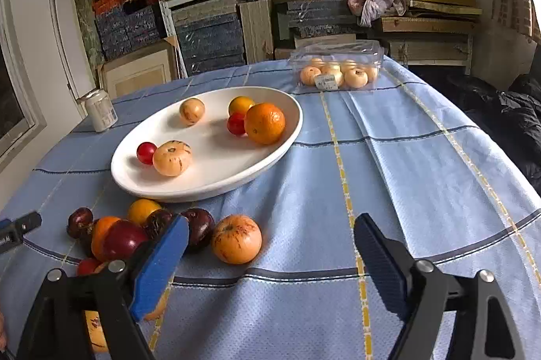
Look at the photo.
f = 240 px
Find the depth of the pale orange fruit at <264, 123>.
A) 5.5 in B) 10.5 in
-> B) 10.5 in
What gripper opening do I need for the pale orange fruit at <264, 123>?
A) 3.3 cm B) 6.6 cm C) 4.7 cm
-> C) 4.7 cm
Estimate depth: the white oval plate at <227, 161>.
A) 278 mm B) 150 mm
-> A) 278 mm
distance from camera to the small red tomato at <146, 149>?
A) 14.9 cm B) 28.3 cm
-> B) 28.3 cm
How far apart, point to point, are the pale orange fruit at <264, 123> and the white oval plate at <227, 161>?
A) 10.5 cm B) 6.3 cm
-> B) 6.3 cm
